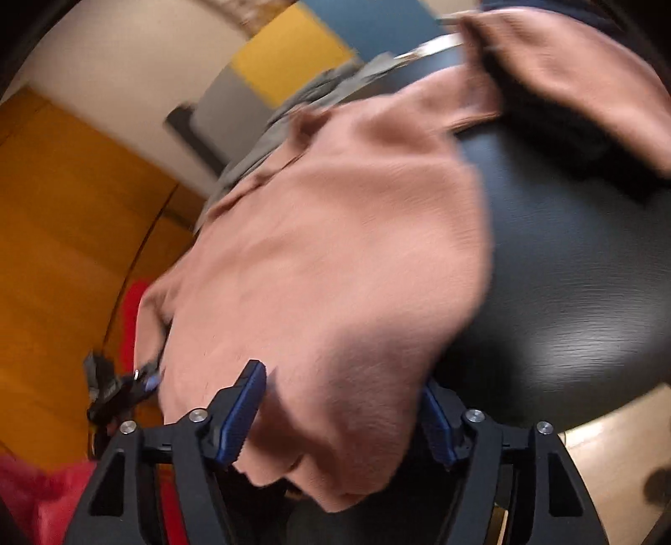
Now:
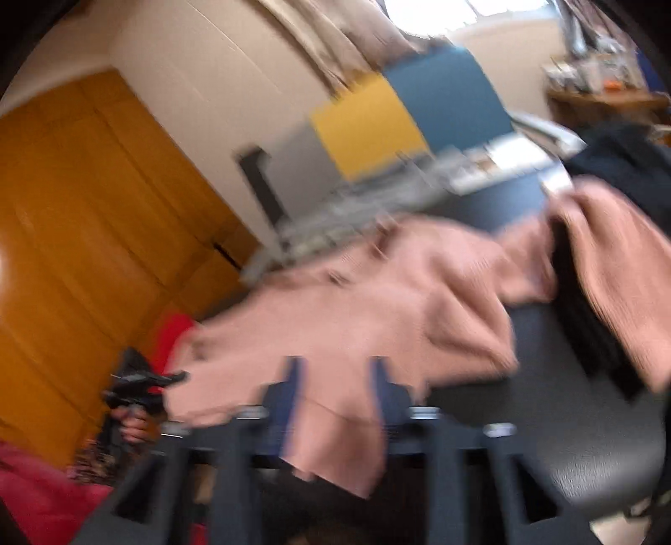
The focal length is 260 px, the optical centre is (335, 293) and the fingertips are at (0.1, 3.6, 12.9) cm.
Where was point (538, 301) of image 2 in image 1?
[486, 120]
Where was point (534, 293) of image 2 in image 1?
[478, 114]
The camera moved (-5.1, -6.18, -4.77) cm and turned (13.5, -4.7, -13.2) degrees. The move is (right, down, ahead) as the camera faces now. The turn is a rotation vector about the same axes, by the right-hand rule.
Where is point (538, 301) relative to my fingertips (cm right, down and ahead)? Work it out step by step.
In image 1: (486, 120)
Lens distortion: too large to triangulate
Estimated depth ≈ 19.5 cm
Right of the camera ≈ 19.8 cm
Down from the camera ≈ 0.8 cm
Offset = (right, down, depth) - fingertips = (19.8, 0.8, 19.5) - (0.1, 3.6, 12.9) = (19.7, -2.8, 6.6) cm
Between the fingers? no
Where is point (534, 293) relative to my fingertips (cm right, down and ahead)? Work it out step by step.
In image 1: (478, 114)
Lens distortion: too large to triangulate
Estimated depth ≈ 19.9 cm
Right of the camera ≈ 19.6 cm
Down from the camera ≈ 0.0 cm
Offset = (right, down, depth) - fingertips = (19.6, 0.0, 19.9) - (0.1, 3.6, 12.9) = (19.5, -3.6, 7.0) cm
Between the fingers? no
